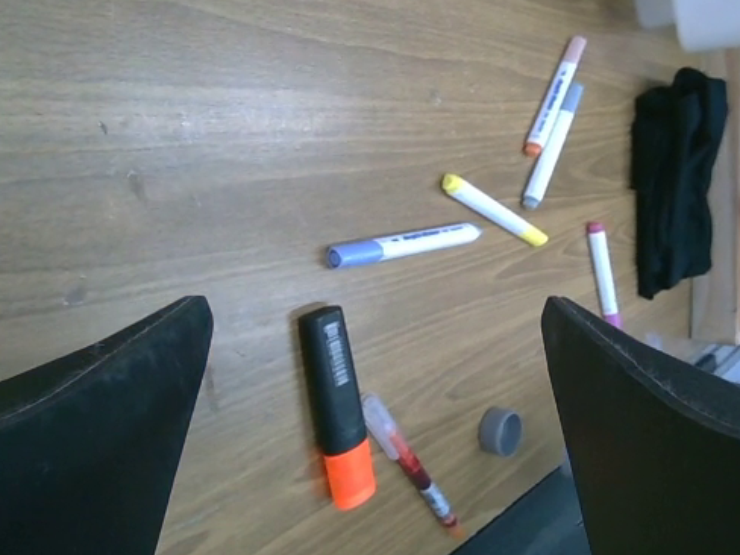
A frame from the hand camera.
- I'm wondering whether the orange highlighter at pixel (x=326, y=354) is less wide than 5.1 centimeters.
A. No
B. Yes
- B
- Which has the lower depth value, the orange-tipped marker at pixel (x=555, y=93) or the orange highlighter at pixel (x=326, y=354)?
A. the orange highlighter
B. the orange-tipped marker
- A
